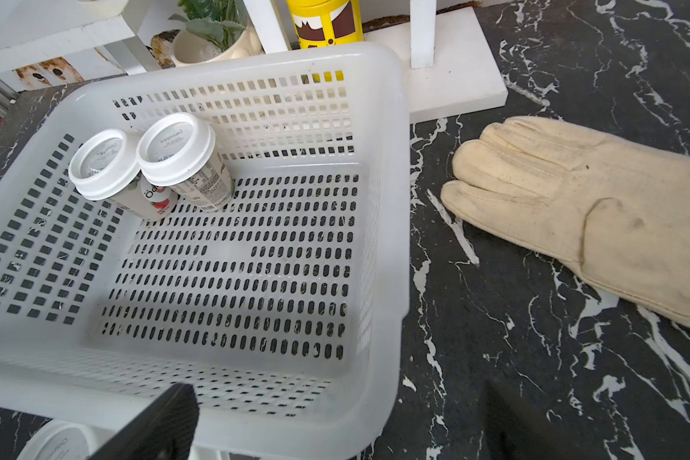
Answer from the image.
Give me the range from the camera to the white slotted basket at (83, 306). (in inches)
11.9 in
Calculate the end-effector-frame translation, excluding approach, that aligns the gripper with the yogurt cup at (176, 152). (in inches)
Left: 5.6 in, then up: 0.9 in
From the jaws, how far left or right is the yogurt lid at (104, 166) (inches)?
Left: 9.0 in
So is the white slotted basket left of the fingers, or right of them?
Left
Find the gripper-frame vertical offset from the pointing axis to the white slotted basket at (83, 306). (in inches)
Down: 4.5 in
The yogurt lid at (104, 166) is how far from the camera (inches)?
11.6 in
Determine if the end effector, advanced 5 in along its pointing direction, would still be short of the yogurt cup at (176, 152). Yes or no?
Yes
